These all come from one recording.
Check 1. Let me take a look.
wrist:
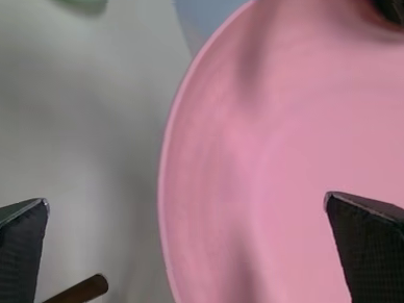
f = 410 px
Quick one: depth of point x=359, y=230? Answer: 9.1 cm.
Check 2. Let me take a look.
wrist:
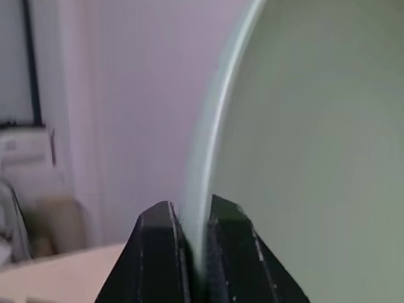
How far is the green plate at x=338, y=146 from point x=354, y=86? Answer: 2.3 cm.
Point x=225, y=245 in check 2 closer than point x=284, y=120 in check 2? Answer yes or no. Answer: Yes.
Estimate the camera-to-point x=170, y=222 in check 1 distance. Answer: 12.3 cm.
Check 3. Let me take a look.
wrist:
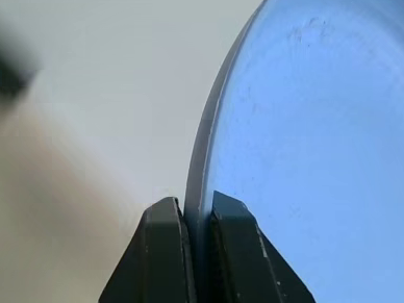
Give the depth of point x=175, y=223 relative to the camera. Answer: 7.8 cm.
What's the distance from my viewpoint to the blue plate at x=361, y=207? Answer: 16.3 cm.
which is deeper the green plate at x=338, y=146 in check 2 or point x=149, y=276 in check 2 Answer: The green plate at x=338, y=146 in check 2.
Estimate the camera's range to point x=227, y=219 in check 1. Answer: 14.4 cm.
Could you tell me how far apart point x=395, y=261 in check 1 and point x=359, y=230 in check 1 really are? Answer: 1.3 cm.
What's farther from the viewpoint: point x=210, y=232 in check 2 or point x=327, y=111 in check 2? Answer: Point x=327, y=111 in check 2.
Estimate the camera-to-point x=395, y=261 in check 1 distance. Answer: 7.8 cm.
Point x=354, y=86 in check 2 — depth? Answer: 15.8 cm.
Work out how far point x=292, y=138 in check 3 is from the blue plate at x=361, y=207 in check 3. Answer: 4.4 cm.
